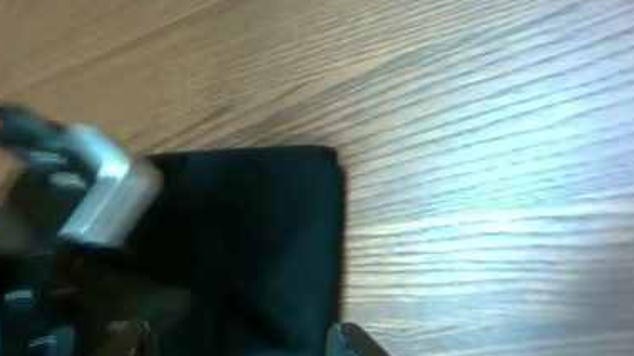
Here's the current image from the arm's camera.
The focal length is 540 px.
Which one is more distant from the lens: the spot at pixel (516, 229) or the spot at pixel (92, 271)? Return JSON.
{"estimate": "spot at pixel (516, 229)"}

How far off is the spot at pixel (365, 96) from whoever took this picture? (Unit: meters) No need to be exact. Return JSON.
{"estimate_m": 0.42}

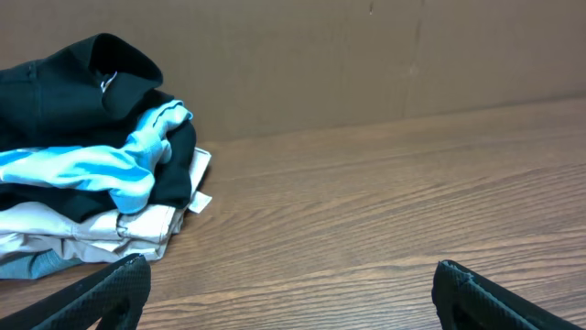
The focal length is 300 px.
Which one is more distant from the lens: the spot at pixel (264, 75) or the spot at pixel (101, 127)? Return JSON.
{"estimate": "spot at pixel (264, 75)"}

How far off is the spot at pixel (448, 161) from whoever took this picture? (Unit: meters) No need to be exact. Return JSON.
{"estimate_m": 0.48}

